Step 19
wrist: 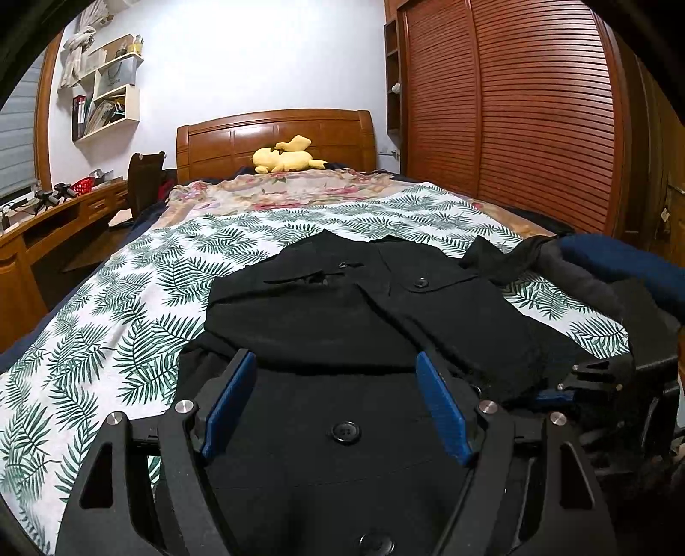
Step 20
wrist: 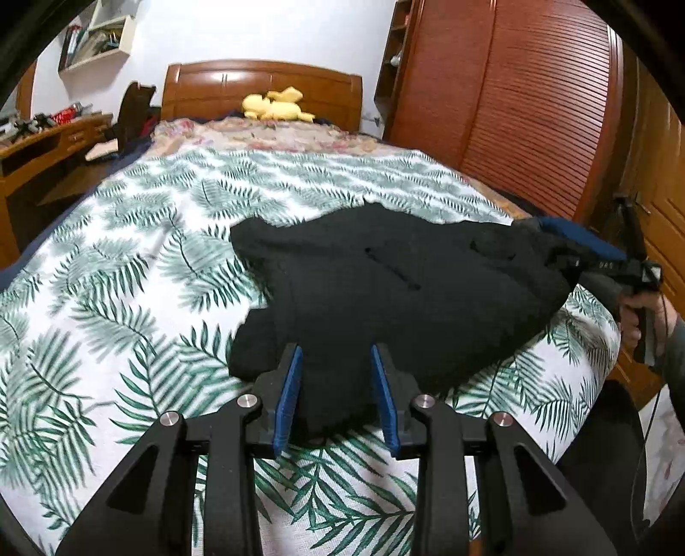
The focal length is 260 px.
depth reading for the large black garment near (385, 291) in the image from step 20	20 centimeters
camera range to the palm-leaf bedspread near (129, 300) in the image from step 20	20 centimeters
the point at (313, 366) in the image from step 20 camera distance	14 centimeters
